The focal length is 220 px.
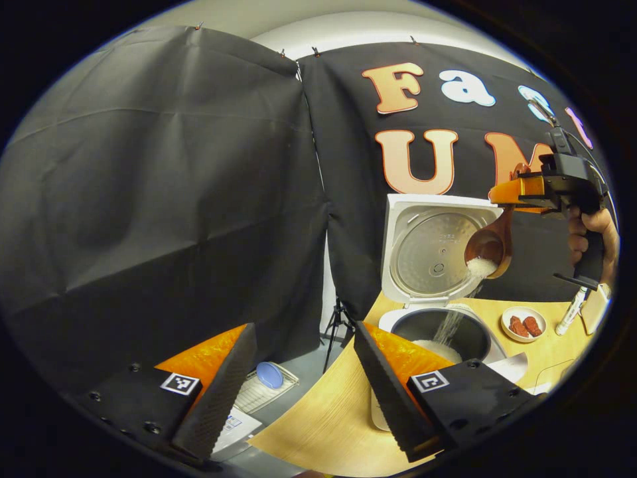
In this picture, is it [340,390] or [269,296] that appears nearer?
[340,390]

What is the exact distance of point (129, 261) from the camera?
29.3 cm

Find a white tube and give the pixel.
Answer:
[567,319]

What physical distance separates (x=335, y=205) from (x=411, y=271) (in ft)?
2.342

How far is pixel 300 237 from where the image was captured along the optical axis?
0.905 metres

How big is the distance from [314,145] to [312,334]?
1295 millimetres

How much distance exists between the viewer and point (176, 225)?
39.3 cm

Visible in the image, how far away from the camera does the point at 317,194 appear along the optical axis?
3.257ft

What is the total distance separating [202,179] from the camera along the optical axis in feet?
1.470

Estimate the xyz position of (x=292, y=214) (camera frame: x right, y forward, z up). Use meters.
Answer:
(-0.103, 0.845, 0.111)

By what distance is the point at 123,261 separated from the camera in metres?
0.281

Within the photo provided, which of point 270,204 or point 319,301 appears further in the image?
point 319,301

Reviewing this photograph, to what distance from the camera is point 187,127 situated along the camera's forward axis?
39.3 cm

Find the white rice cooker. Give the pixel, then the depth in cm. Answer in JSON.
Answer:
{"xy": [408, 322], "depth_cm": 38.3}

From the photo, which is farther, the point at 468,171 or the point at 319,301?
the point at 319,301

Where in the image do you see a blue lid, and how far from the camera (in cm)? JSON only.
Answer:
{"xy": [270, 377], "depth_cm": 97.4}

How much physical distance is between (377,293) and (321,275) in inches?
13.19

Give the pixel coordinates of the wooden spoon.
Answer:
(490, 245)

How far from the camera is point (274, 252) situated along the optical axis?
76.3cm

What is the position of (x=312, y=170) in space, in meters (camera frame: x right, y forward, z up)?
(-0.023, 0.954, 0.365)

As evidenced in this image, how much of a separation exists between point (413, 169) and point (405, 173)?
4.4cm
